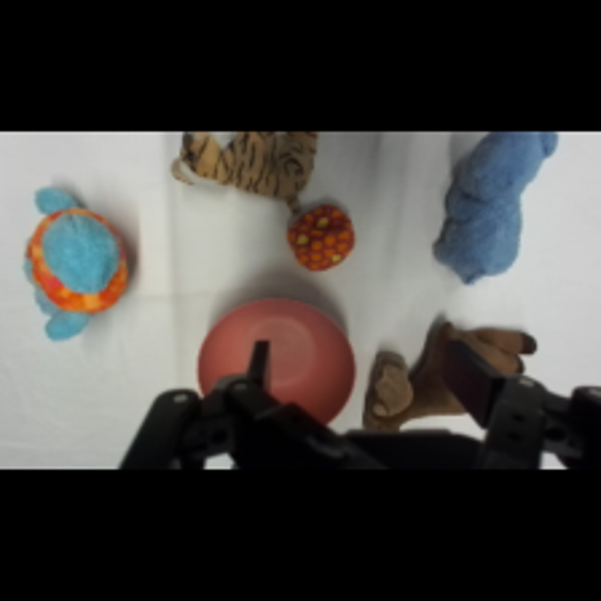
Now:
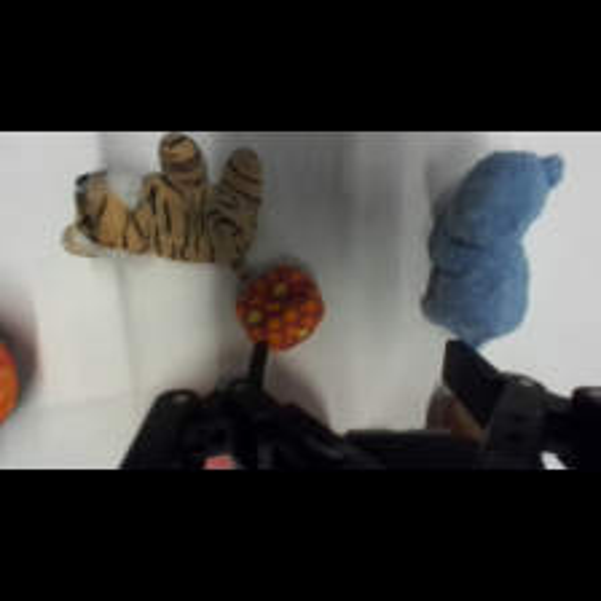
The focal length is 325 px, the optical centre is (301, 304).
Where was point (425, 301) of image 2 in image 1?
[436, 245]
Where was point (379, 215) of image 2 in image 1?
[407, 171]
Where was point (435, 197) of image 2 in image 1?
[456, 161]
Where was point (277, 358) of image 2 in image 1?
[314, 276]
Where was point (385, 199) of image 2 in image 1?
[413, 158]
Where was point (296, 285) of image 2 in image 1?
[335, 220]
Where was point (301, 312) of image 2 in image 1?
[338, 239]
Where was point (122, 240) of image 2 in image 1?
[213, 172]
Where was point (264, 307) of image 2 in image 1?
[310, 232]
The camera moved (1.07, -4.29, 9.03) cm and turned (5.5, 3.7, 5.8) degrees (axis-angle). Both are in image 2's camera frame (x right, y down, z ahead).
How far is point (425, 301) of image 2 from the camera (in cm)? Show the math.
Match in image 1: (436, 245)
Lens distortion: small
Without the rotation = (436, 245) rotated by (-5.5, -3.7, -5.8) degrees = (406, 266)
Disparity in y = 266 - 301 = -35 px
Pixels from centre = 266 - 304 = -38 px
Depth = (focal length × move down - pixels from centre × move ahead) / disparity = (325 × (-4.29) - (-38) × 9.03) / (-35) = (-1394.25 - (-343.14)) / (-35) = -1051.11 / (-35) = 30.0 cm
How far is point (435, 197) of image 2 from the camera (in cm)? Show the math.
Match in image 1: (456, 161)
Lens distortion: small
Without the rotation = (456, 161) rotated by (-5.5, -3.7, -5.8) degrees = (413, 187)
Disparity in x = 413 - 435 = -22 px
Pixels from centre = 413 - 301 = 112 px
Depth = (focal length × move right - pixels from centre × move ahead) / disparity = (325 × 1.07 - 112 × 9.03) / (-22) = (347.75 - 1011.36) / (-22) = -663.61 / (-22) = 30.2 cm
